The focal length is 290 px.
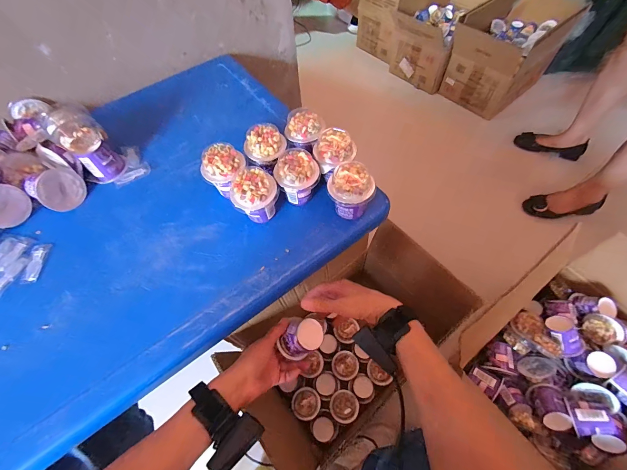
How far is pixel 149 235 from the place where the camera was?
0.487 meters

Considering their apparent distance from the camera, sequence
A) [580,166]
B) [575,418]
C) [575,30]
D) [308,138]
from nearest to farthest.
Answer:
[308,138], [575,418], [580,166], [575,30]

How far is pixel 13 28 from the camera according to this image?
0.516 metres

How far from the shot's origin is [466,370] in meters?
0.629

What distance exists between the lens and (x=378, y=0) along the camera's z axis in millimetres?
1309

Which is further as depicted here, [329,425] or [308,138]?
[329,425]

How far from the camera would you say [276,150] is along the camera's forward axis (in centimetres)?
45.6

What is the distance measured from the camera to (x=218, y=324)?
1.305 feet

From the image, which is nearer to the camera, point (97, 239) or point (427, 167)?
point (97, 239)

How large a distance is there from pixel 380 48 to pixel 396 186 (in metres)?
0.730

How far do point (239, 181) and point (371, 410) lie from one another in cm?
60.4

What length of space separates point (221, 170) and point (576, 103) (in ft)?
4.266

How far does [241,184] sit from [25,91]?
1.850 ft

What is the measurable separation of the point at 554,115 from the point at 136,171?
1.416m

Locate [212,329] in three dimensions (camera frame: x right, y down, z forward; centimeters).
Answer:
(-13.8, 13.0, 39.5)

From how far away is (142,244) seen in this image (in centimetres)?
47.9

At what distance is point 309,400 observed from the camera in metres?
0.704

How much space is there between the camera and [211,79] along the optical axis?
667 mm

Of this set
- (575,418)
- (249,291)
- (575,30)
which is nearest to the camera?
(249,291)

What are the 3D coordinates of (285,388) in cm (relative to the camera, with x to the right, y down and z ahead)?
(-6.5, 35.2, 66.3)

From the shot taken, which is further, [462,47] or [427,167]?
[427,167]

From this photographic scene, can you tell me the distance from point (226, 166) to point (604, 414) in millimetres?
791

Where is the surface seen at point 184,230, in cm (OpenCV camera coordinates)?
(-21.9, -0.8, 49.1)
